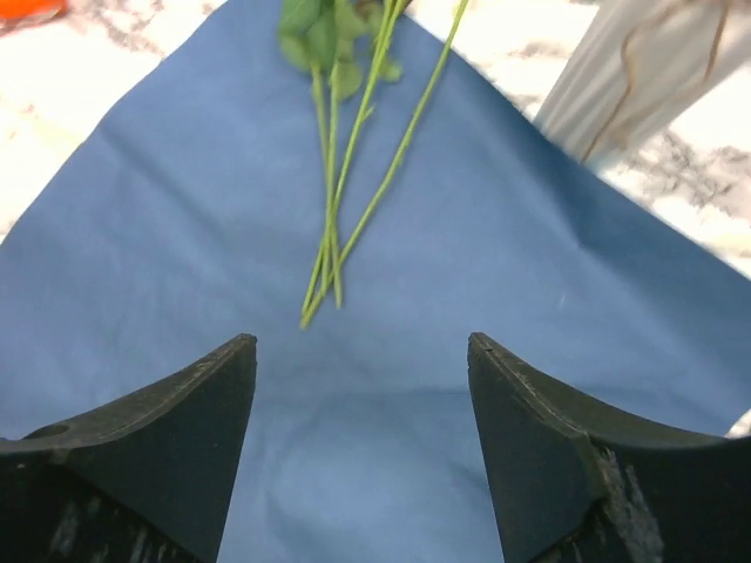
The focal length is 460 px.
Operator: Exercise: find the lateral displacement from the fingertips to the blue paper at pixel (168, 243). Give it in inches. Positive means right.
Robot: -7.2
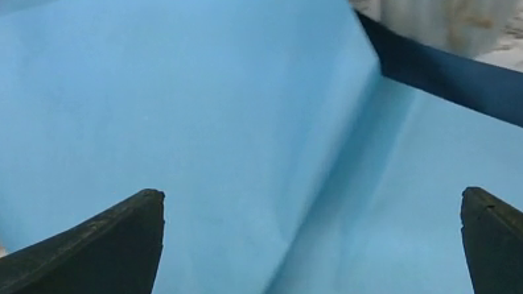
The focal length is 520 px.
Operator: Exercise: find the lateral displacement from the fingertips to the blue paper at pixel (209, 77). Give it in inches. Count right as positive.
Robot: -2.6
